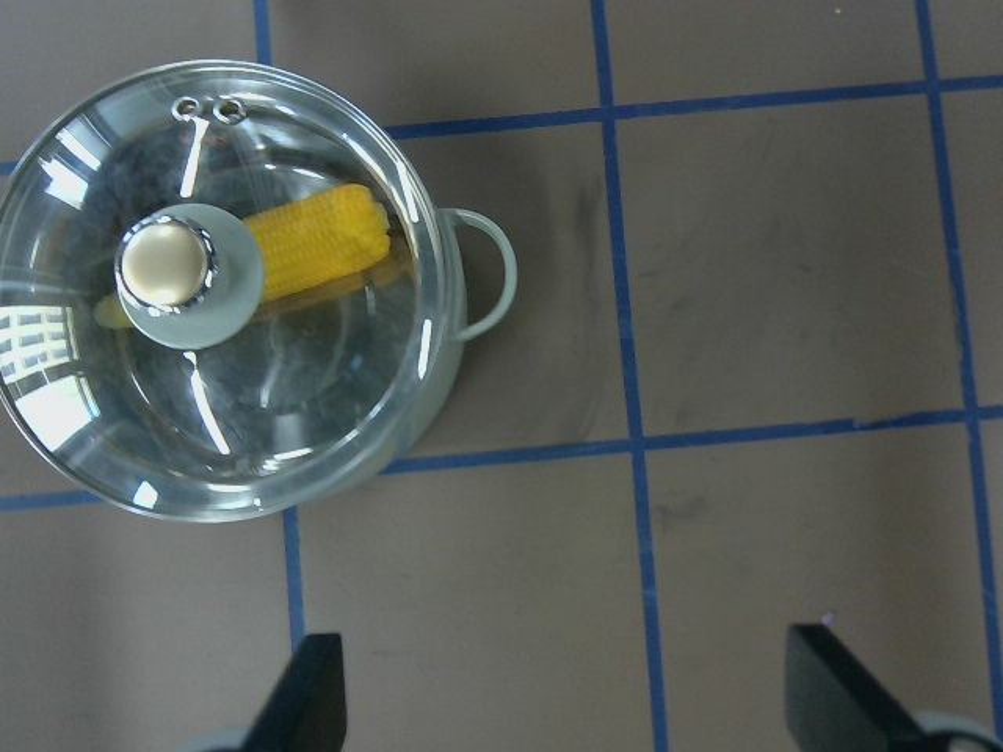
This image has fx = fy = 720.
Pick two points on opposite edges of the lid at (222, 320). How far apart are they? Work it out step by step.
Actual span ≈ 23.7 cm
Opposite edges: (222, 61), (222, 519)
Span in pixels = 519 - 61 = 458 px
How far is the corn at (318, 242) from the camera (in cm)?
40.7
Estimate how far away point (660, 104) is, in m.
0.512
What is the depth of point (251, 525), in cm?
49.8
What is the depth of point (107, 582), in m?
0.496
